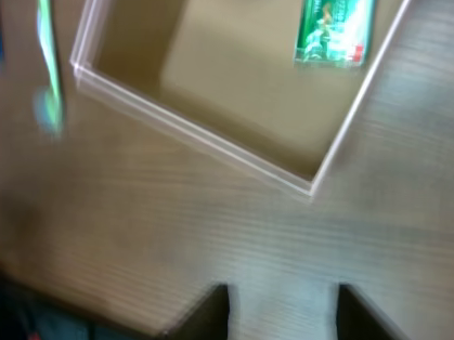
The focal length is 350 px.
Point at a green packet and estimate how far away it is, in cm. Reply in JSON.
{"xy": [338, 1], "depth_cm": 25.6}
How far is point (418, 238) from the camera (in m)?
0.30
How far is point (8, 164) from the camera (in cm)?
40.0
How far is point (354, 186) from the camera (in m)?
0.30
